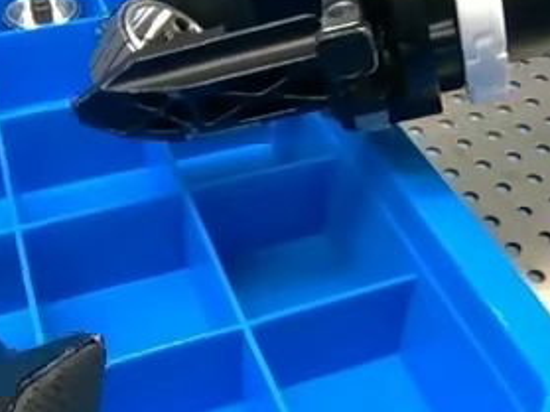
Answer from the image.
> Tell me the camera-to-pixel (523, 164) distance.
32.4 centimetres.
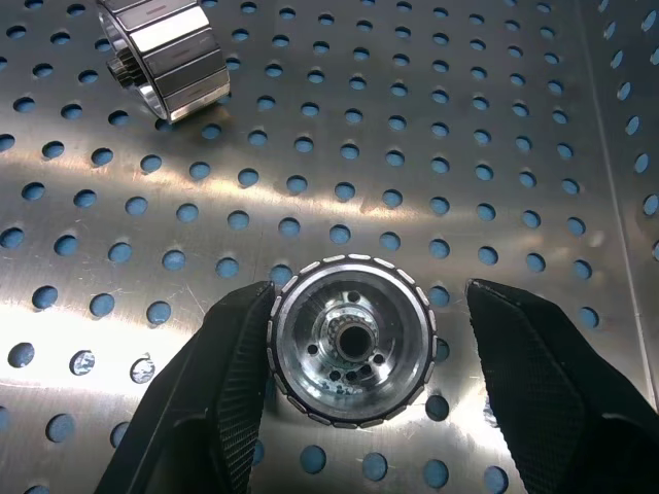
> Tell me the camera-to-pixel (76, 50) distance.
15.0 centimetres.
